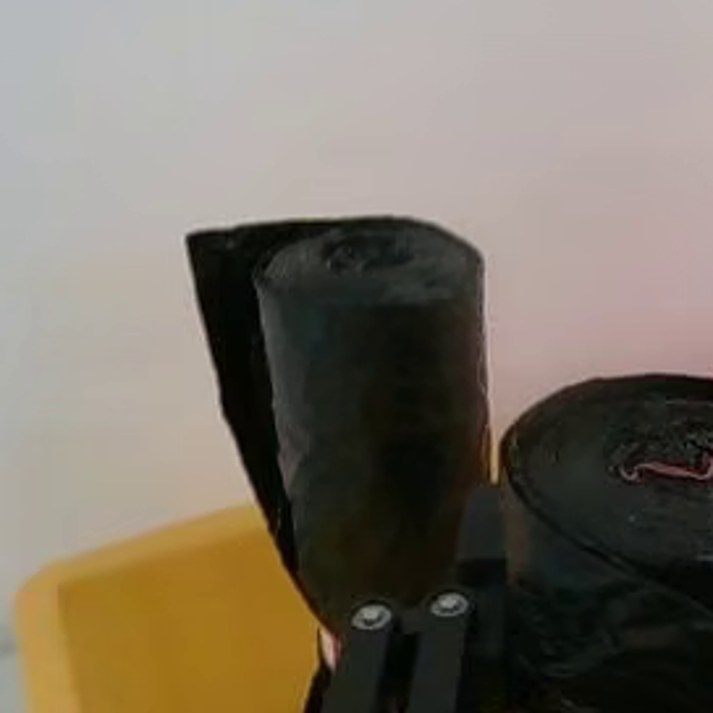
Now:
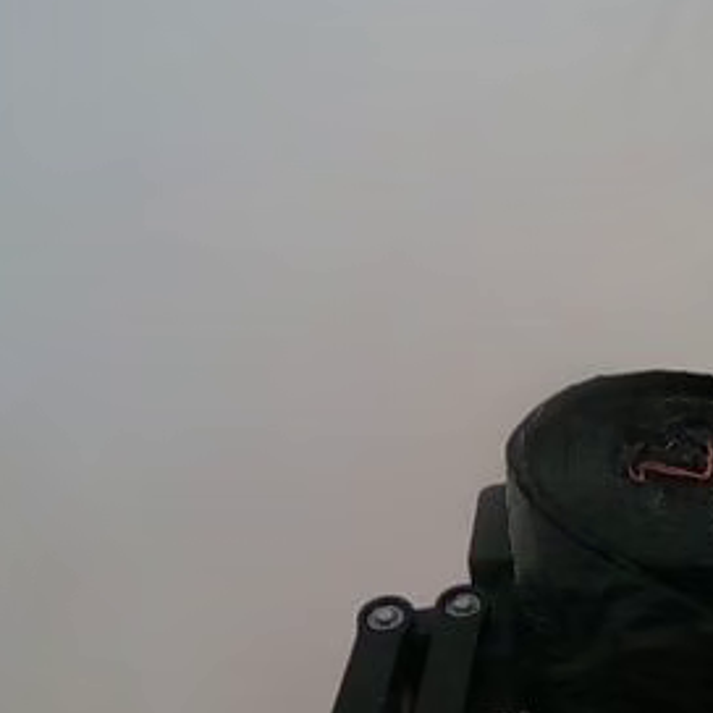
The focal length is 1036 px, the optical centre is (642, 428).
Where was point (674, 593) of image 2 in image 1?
moved
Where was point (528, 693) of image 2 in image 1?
on the gripper
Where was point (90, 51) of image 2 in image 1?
out of view
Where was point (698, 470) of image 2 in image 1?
moved
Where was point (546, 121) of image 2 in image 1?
out of view
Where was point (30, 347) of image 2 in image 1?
out of view
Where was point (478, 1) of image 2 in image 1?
out of view
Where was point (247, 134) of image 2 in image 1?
out of view
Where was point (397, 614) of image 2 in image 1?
on the gripper
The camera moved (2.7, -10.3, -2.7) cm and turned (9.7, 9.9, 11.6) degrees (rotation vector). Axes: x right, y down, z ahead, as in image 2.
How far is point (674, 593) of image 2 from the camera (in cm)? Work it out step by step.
Match in image 1: it moved, so can't triangulate
Depth ≈ 13.8 cm
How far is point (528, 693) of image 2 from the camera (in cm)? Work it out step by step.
Match in image 1: it moves with the camera, so can't triangulate
Depth ≈ 15.0 cm
